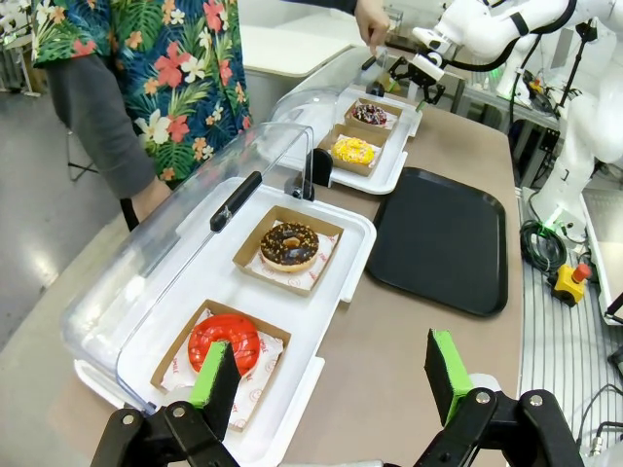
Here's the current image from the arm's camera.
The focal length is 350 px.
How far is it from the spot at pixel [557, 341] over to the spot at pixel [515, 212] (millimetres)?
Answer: Roughly 315 mm.
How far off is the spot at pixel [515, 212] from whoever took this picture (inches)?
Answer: Roughly 27.7 in.
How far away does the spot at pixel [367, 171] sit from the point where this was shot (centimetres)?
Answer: Roughly 72.2 cm.
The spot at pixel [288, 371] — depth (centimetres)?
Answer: Roughly 43.7 cm.
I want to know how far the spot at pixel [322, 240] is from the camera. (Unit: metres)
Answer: Roughly 0.586 m.
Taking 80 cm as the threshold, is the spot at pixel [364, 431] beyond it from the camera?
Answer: No.
